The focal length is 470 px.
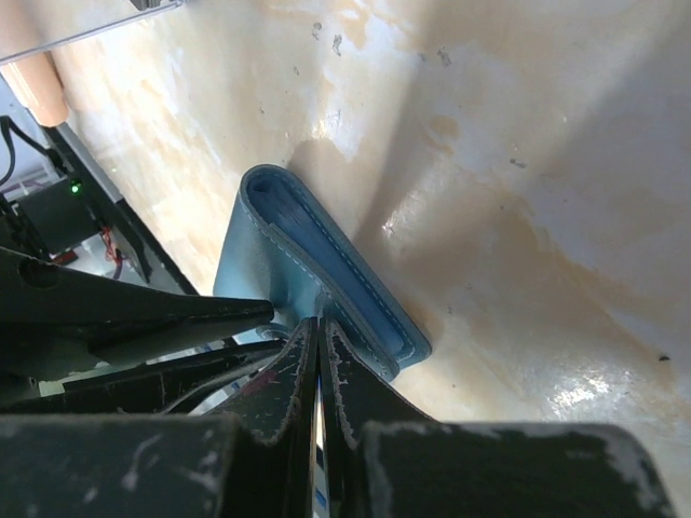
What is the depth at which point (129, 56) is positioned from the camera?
0.202 metres

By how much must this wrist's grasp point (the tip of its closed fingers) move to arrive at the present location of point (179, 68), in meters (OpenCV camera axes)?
(-0.052, -0.090, 0.018)

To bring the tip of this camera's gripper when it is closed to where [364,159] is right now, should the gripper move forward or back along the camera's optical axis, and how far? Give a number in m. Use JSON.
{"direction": "back", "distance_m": 0.036}

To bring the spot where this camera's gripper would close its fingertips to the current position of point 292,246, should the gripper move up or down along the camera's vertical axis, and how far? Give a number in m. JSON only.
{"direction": "up", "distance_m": 0.025}

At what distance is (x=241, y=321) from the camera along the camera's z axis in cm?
15.0

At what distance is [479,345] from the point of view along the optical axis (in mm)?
117

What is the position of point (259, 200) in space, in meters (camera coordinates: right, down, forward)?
(-0.026, -0.018, 0.143)

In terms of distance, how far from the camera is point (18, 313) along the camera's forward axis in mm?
97

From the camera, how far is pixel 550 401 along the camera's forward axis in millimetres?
108

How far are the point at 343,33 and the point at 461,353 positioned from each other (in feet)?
0.273

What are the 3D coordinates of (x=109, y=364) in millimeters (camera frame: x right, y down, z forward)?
(-72, 32, 139)

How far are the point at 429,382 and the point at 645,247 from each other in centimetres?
8.7

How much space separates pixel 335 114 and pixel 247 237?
0.185ft

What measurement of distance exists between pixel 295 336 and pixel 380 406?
0.048 metres

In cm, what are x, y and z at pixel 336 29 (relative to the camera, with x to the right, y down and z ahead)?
(-0.2, -4.8, 9.8)

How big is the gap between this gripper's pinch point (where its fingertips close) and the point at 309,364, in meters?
0.046

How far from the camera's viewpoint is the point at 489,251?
9.7cm

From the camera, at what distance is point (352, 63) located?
0.325ft

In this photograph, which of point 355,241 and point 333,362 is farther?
point 355,241

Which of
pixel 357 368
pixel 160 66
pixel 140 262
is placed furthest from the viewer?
pixel 140 262

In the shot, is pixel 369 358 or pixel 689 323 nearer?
pixel 689 323

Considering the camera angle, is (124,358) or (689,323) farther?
(124,358)

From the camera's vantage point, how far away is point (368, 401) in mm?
82

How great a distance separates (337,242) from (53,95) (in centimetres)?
31.4

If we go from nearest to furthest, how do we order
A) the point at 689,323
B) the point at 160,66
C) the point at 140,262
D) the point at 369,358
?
the point at 689,323 → the point at 369,358 → the point at 160,66 → the point at 140,262

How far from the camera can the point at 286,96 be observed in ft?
0.408
